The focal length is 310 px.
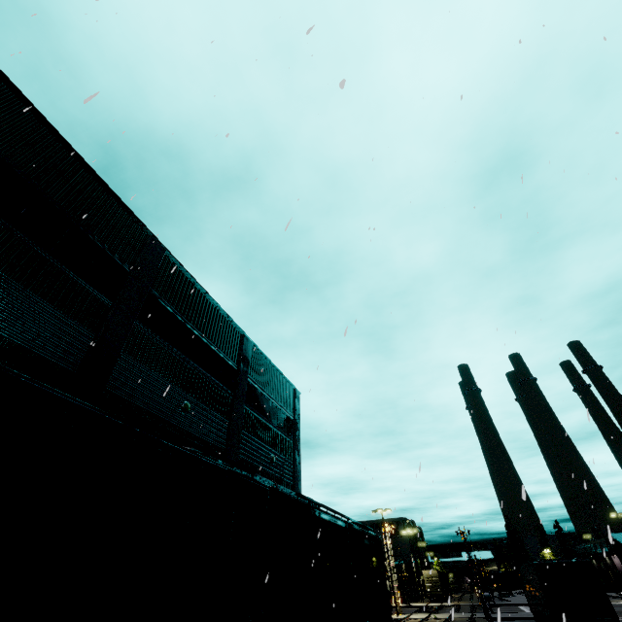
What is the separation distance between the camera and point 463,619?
29.8m

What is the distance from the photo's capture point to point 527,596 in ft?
80.5

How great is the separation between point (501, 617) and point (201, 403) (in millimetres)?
38285

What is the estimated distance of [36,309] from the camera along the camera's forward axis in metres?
8.81

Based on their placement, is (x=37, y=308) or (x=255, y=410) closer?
(x=37, y=308)

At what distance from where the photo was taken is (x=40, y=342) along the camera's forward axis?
28.5ft

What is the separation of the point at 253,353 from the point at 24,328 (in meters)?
12.8

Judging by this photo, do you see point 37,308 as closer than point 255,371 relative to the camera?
Yes

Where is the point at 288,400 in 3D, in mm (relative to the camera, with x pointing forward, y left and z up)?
(23625, 1735, -6829)

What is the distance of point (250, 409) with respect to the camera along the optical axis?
18156mm

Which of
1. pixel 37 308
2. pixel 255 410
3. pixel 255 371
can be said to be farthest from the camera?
pixel 255 371

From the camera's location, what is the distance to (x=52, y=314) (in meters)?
9.20

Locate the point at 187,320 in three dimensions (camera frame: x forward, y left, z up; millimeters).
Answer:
(14930, 5949, -443)

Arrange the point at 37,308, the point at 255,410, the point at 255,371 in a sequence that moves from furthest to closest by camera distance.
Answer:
the point at 255,371, the point at 255,410, the point at 37,308

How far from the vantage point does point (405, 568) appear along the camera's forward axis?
77188 millimetres

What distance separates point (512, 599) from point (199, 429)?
7101 cm

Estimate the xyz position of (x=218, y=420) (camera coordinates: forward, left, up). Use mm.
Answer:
(15125, 4514, -5317)

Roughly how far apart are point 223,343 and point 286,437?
882cm

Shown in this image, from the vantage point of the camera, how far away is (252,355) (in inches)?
794

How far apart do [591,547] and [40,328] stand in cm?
9796

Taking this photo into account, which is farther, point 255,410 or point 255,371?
point 255,371

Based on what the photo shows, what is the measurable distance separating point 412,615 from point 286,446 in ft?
101

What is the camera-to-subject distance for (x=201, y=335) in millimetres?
15680
